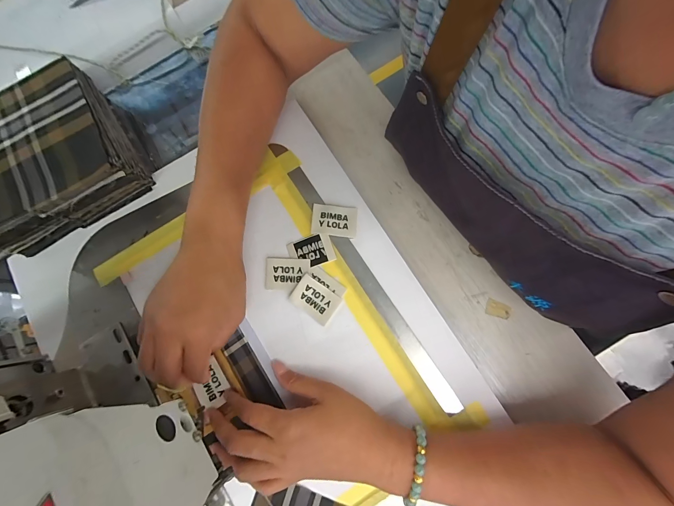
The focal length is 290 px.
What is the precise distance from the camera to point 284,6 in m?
0.251

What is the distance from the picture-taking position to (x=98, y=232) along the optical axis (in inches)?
13.46

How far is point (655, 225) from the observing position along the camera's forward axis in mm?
170

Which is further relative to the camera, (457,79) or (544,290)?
(544,290)

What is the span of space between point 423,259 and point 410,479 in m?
0.208

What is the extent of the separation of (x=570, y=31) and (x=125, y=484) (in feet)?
1.112

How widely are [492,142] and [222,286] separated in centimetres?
24.9

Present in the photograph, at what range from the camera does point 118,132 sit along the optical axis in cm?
33.5

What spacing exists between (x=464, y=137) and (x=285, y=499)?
0.366 meters

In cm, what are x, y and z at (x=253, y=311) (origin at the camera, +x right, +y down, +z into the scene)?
(-8.9, 6.3, 30.8)

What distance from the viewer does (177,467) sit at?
18.5 cm

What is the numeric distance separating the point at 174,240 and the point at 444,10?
0.327m

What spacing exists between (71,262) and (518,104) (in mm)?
474

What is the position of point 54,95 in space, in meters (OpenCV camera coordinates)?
(-0.303, -0.168, 0.309)

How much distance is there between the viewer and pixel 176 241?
33.0cm

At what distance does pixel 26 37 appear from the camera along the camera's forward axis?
1.221 feet

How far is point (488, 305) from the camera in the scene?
0.321 meters

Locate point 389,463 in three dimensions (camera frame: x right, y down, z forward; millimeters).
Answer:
(42, 171, 235)

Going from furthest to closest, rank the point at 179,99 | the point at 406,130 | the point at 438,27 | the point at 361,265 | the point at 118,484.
the point at 179,99, the point at 361,265, the point at 406,130, the point at 438,27, the point at 118,484

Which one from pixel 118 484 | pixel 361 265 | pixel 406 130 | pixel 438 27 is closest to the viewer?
pixel 118 484

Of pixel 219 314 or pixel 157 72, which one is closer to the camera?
pixel 219 314

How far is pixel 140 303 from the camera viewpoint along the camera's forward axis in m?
0.320

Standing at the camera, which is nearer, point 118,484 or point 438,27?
point 118,484
